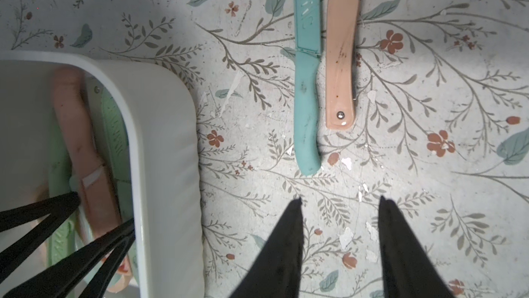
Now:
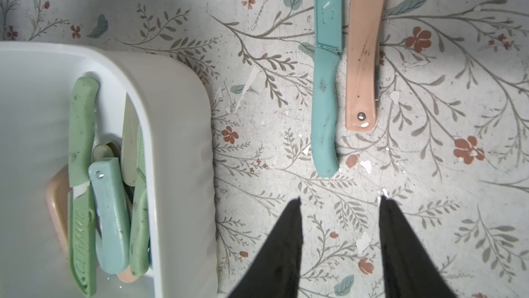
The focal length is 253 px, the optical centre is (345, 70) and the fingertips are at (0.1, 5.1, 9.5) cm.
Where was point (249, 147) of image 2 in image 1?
[234, 149]
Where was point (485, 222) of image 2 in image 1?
[458, 210]
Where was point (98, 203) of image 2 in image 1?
[81, 211]
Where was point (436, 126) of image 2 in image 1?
[410, 122]
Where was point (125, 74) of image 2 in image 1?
[111, 81]
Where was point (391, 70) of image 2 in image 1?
[367, 71]
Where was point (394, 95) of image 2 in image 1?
[370, 94]
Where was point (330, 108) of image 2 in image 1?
[311, 109]
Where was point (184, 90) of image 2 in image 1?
[169, 95]
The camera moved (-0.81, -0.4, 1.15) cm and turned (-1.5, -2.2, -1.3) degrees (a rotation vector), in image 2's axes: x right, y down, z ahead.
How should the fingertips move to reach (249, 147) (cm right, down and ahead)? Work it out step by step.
Same point in image 1: (234, 149)
Lens distortion: small
With the camera's turn undone = (234, 149) rotated by (1.5, 2.2, 1.3) degrees = (245, 138)
Parallax in y = 138 - 147 = -9 px, too small to triangulate
Depth ≈ 20.6 cm
Right of the camera ≈ -7.8 cm
Down from the camera ≈ 5.8 cm
Offset = (right, down, depth) - fingertips = (-7.8, 5.8, 20.6) - (0.1, 5.1, 9.5) = (-7.9, 0.7, 11.1) cm
Is that point where the fingertips would close? no
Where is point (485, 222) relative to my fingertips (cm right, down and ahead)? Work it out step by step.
Same point in image 1: (458, 210)
Lens distortion: small
With the camera's turn undone = (458, 210) rotated by (1.5, 2.2, 1.3) degrees = (465, 206)
Parallax in x = 465 - 485 = -20 px
Pixels from centre = 465 - 345 = 120 px
Depth = (focal length · move right - pixels from centre · move ahead) / parallax = (253 · (-0.81) - 120 · 1.15) / (-20) = (-204.93 - 138) / (-20) = -342.93 / (-20) = 17.1 cm
Right of the camera ≈ 9.5 cm
Down from the camera ≈ 9.6 cm
Offset = (right, down, depth) - fingertips = (9.5, 9.6, 17.1) - (0.1, 5.1, 9.5) = (9.4, 4.5, 7.6) cm
Is that point where the fingertips would close? no
